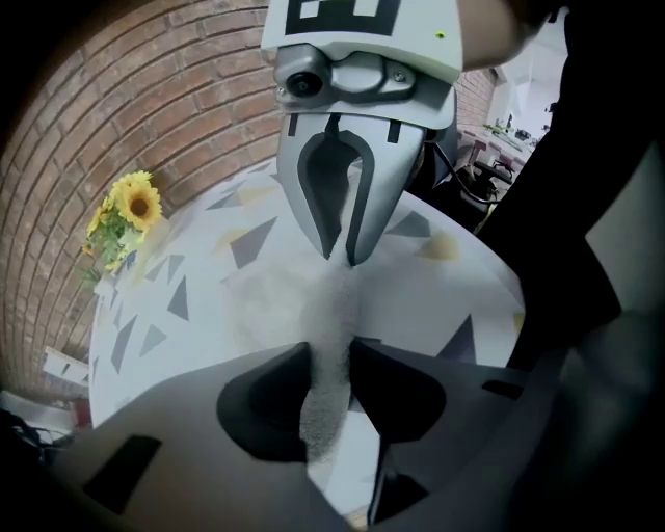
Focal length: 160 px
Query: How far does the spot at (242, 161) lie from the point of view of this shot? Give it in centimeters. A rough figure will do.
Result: ~34 centimeters
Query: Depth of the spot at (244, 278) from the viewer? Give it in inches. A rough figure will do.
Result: ~7 inches
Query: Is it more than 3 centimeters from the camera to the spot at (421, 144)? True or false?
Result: true
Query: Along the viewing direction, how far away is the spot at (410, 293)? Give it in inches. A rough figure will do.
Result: ~5 inches
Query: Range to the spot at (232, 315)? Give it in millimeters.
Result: ~145 millimeters
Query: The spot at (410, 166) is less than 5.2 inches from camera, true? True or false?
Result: true
